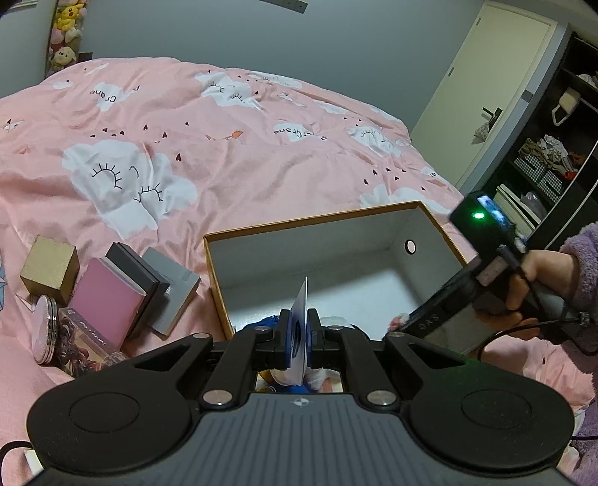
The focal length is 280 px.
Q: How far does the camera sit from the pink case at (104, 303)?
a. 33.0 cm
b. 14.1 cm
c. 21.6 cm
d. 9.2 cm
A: c.
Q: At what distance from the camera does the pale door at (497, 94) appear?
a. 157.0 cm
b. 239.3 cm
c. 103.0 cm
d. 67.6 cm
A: a.
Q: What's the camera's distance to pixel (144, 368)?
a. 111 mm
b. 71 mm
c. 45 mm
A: b.
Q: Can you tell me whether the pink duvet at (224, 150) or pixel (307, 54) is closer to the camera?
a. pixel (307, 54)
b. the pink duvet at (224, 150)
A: b.
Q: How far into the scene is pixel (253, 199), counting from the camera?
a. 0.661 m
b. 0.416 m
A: b.
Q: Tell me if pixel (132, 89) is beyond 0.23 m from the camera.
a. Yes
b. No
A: a.
